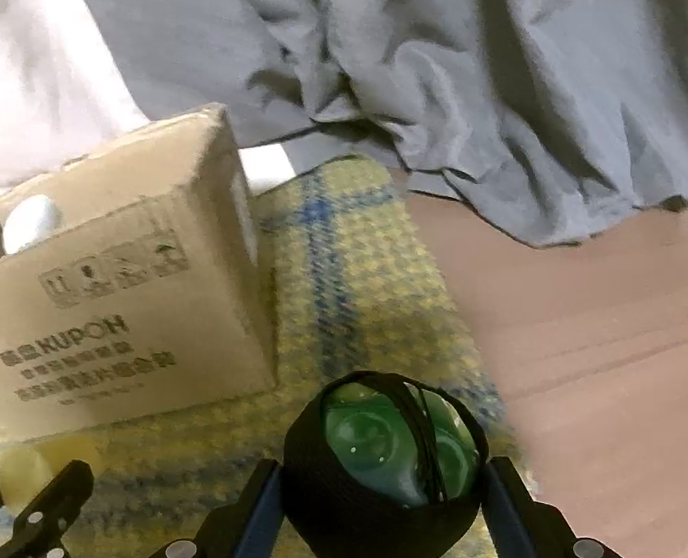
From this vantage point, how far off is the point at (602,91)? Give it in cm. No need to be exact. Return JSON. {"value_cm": 33}
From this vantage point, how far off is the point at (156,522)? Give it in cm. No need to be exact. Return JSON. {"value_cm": 20}
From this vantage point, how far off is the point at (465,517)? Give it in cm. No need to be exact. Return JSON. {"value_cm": 9}
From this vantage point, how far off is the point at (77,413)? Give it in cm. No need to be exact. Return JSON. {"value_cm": 25}
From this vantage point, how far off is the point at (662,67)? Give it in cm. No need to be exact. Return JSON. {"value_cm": 32}
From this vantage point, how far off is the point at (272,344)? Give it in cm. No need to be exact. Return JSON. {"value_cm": 29}
